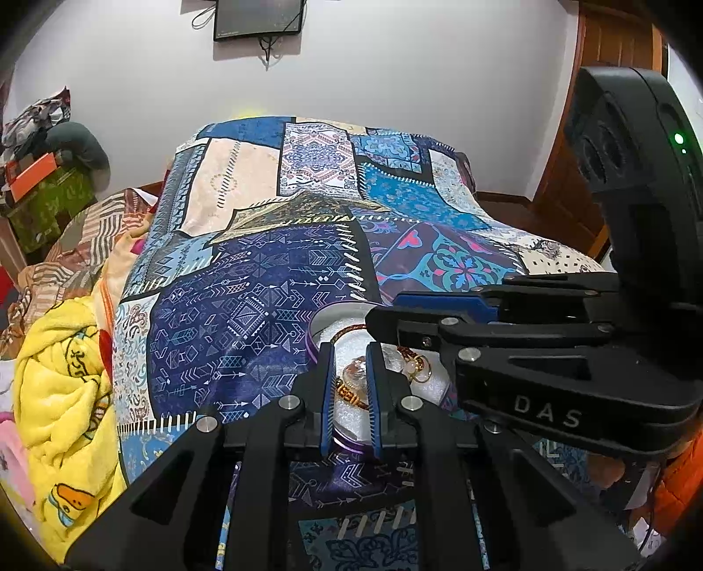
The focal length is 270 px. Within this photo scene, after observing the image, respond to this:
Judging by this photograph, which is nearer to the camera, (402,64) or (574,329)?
(574,329)

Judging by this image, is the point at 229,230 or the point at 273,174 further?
the point at 273,174

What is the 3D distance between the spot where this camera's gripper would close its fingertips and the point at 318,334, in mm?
38

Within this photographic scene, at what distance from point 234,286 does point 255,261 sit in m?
0.031

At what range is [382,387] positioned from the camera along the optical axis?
0.292 ft

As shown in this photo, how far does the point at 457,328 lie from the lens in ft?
0.309

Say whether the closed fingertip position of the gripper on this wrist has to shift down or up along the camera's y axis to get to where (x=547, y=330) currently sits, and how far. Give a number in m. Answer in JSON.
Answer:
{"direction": "up", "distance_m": 0.019}

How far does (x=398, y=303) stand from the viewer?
5.92 inches

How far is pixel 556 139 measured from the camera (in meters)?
1.404

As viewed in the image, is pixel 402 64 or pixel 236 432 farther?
pixel 402 64

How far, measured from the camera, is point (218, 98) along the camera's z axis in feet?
3.138

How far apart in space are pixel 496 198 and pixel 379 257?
80.76 inches

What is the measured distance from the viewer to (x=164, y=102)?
33.58 inches

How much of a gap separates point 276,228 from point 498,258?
9.98 inches

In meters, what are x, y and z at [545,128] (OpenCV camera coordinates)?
(1.503, -1.209, 1.439)

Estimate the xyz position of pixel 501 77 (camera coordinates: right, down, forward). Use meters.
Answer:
(0.944, -1.298, 1.136)

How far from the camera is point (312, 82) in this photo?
3.419ft

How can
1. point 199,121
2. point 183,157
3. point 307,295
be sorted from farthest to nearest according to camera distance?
point 199,121, point 183,157, point 307,295

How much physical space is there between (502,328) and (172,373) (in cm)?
21.7

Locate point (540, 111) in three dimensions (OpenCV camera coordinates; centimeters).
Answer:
(139.8, -127.5, 133.3)

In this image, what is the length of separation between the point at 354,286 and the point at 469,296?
0.117 meters

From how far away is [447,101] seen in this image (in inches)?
48.78

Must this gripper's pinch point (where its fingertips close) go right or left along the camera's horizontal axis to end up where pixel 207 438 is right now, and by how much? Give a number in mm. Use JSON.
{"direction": "left", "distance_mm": 40}

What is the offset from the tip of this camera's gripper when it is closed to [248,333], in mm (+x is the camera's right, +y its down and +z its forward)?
(-72, 0, 45)

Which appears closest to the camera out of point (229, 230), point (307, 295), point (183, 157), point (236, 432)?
point (236, 432)

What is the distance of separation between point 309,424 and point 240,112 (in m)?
1.422

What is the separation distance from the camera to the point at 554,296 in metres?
0.104
